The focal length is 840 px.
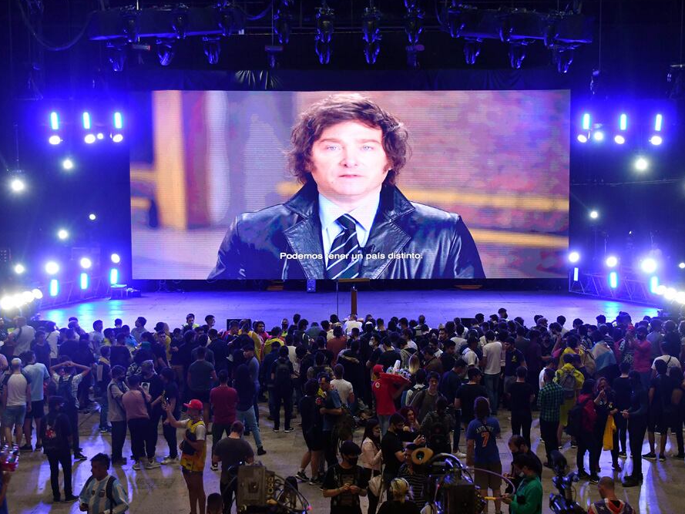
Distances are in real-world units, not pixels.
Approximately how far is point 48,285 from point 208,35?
816 centimetres

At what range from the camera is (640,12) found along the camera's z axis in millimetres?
23026

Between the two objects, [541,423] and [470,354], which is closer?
[541,423]

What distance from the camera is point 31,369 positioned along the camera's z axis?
10.3 metres

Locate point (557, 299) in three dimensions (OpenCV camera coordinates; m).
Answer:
(5.73, 1.13, 22.18)

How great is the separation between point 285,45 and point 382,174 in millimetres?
5050

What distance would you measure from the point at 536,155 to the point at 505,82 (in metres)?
2.06

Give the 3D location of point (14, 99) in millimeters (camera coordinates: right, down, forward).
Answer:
(-8534, -4108, 22137)

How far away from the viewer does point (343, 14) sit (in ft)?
75.7

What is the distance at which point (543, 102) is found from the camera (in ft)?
70.6

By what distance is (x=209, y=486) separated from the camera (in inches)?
364

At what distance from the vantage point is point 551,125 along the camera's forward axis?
21.6 metres

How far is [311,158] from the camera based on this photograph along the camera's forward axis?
70.6 feet

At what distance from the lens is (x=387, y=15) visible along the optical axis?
22.4 meters

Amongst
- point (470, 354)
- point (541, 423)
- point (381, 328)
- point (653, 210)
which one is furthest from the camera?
point (653, 210)

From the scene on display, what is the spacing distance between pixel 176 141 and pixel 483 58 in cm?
873

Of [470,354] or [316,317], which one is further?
[316,317]

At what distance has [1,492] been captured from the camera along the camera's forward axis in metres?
6.80

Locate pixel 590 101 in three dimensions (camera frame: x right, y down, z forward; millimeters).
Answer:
(6599, -4140, 22155)

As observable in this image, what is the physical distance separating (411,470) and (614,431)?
11.1 feet

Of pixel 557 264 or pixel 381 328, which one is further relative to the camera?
pixel 557 264

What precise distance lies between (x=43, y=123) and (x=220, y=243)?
5633 millimetres

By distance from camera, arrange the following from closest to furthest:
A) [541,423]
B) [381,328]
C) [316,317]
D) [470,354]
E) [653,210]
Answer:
[541,423], [470,354], [381,328], [316,317], [653,210]
